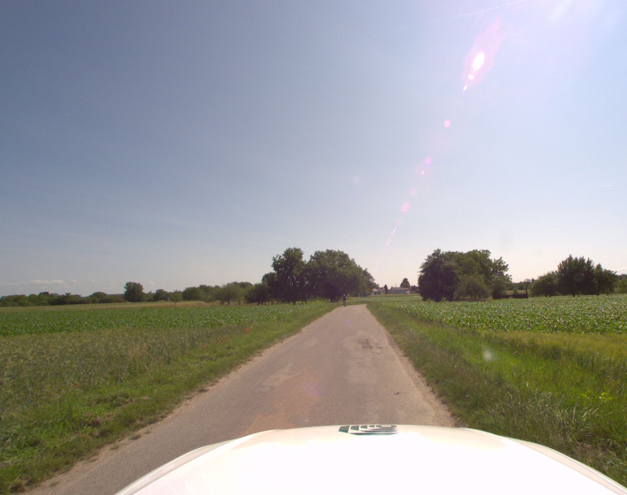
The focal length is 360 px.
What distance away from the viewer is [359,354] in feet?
27.9

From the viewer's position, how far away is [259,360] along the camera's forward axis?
8.50 meters

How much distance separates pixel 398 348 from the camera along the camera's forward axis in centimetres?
899

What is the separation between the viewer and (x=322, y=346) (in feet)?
33.2

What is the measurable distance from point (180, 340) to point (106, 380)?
4.38 m

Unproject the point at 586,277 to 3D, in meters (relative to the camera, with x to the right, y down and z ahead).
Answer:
(58.15, 5.88, 68.07)

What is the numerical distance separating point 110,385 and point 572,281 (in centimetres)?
8581

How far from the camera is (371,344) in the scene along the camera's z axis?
1010cm

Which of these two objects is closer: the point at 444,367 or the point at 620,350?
the point at 444,367

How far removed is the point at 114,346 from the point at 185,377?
4027mm

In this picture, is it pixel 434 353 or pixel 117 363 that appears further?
pixel 117 363

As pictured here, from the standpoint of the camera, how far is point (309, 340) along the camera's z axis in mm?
11675

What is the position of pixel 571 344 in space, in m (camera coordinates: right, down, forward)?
(5.42, 1.98, 6.60)

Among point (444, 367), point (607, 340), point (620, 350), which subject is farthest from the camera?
point (607, 340)

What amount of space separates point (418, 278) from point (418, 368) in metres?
63.5

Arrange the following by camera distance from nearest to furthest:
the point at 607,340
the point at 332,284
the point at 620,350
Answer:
the point at 620,350 → the point at 607,340 → the point at 332,284

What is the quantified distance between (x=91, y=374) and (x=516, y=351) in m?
8.48

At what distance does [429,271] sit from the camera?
208 feet

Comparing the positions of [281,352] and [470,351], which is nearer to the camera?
[470,351]

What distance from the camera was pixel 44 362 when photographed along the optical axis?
23.1 ft

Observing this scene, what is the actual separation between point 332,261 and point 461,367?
244ft

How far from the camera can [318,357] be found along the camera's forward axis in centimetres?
835

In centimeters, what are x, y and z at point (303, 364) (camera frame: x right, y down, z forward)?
(-18, 250, 759)
